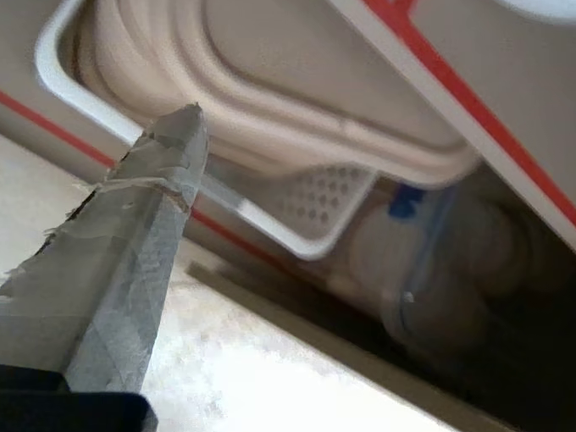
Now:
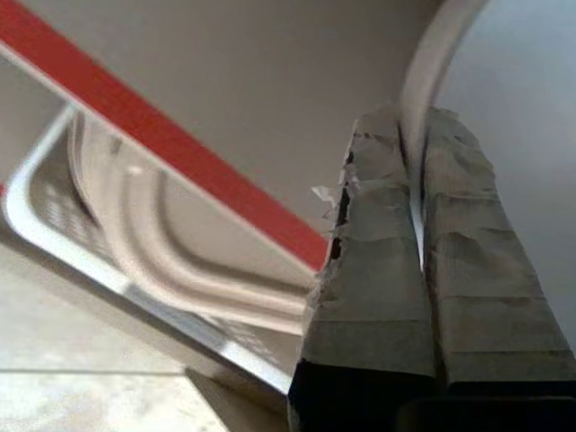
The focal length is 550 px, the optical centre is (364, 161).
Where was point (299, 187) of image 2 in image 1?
out of view
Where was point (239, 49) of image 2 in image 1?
out of view
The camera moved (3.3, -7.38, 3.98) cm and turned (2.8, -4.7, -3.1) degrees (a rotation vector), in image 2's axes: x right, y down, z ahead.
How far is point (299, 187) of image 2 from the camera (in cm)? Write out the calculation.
Match in image 1: out of view, so can't triangulate
Depth ≈ 15.0 cm
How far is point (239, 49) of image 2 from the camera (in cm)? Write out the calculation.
Match in image 1: out of view, so can't triangulate
Depth ≈ 13.6 cm
